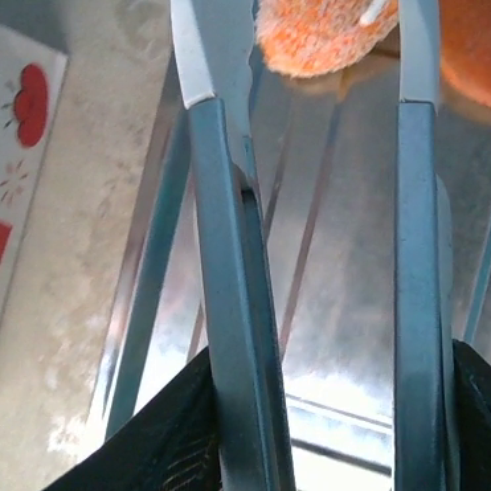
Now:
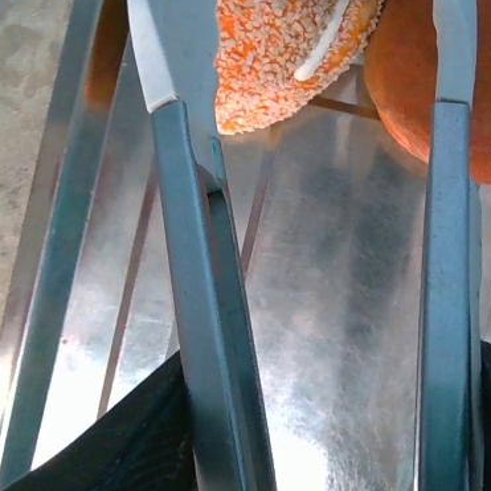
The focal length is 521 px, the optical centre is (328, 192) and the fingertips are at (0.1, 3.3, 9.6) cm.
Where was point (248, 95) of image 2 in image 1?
[322, 39]
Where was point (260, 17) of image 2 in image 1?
out of view
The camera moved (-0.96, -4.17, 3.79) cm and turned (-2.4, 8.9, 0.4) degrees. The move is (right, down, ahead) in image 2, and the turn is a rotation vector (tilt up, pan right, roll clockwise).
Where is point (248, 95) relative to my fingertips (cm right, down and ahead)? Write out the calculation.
Same point in image 1: (322, 39)
Lens distortion: small
Corrected for the turn = (322, 39) rotated by (2.4, -8.9, -0.4) degrees = (238, 13)
Parallax in y = 13 - 95 = -82 px
Pixels from centre = 13 - 192 = -179 px
Depth = (focal length * move down - pixels from centre * move ahead) / parallax = (521 * (-4.17) - (-179) * 3.79) / (-82) = (-2172.57 - (-678.41)) / (-82) = -1494.16 / (-82) = 18.2 cm
Right of the camera = (x - centre x) * depth / focal length = (248 - 328) * 18.2 / 521 = -2.8 cm
Down from the camera = (y - centre y) * depth / focal length = (95 - 192) * 18.2 / 521 = -3.4 cm
From the fingertips = (right, down, depth) - fingertips = (-2.8, -3.4, 18.2) - (0.1, 3.3, 9.6) = (-2.9, -6.7, 8.6) cm
Between the fingers? no
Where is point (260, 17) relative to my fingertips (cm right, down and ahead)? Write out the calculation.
Same point in image 1: out of view, so can't triangulate
Estimated depth: about 16.1 cm
Right of the camera = (x - centre x) * depth / focal length = (260 - 328) * 16.1 / 521 = -2.1 cm
Down from the camera = (y - centre y) * depth / focal length = (17 - 192) * 16.1 / 521 = -5.4 cm
From the fingertips = (right, down, depth) - fingertips = (-2.1, -5.4, 16.1) - (0.1, 3.3, 9.6) = (-2.2, -8.7, 6.5) cm
Between the fingers? no
